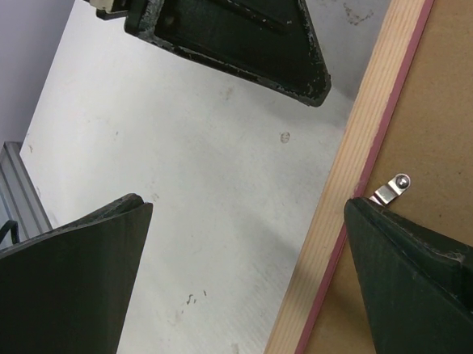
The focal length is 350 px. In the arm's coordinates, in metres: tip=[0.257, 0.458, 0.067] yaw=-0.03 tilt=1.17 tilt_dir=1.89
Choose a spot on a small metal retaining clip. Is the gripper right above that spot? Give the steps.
Small metal retaining clip: at (391, 188)
Spot straight below the gripper: (311, 206)
Offset right in the picture: about 0.047 m
Offset up in the picture: about 0.005 m
Picture right, in the arm's axes = (cos(yaw), sin(yaw)) = (cos(-0.03), sin(-0.03)) = (1.000, -0.030)
Picture up, in the arm's axes = (-sin(yaw), cos(yaw)) = (0.030, 1.000)
Move = offset right * picture right + offset up * picture up = 0.047 * (1.000, -0.030) + 0.005 * (0.030, 1.000) = (0.047, 0.004) m
Target = tip + move = (0.257, 0.458) + (0.047, 0.004) = (0.304, 0.462) m
Distance to move = sqrt(0.047^2 + 0.004^2) = 0.047 m
Lined up (within 0.02 m)? 0.047 >= 0.02, so no
